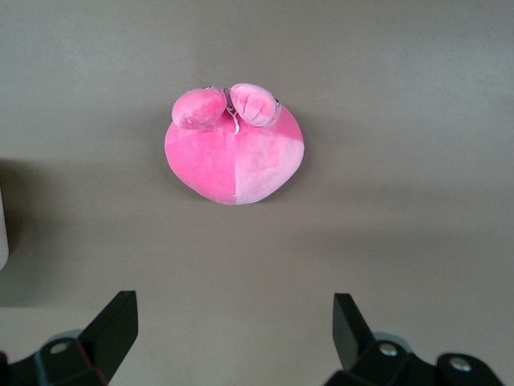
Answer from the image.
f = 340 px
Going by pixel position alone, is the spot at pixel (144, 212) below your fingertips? No.
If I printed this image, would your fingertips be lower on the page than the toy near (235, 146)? Yes.
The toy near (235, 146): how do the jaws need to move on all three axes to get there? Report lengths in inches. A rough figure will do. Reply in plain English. Expressed in the hand's own frame, the displacement to the toy near (235, 146) is 1 in left, 3 in up and 9 in forward.
